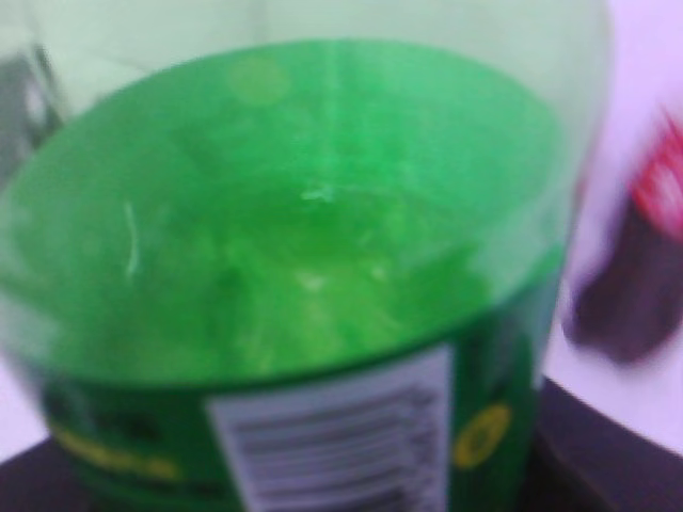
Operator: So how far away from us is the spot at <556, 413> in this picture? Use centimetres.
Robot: 7.7cm
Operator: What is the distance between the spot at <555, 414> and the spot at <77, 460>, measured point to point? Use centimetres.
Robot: 6.4cm
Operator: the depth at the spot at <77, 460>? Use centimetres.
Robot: 6.4cm
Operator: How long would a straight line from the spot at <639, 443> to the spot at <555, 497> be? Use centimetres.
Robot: 1.7cm
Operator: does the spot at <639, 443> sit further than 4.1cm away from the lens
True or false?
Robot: True
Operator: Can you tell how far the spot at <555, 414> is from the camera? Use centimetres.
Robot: 7.7cm
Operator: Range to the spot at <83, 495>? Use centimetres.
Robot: 5.6cm
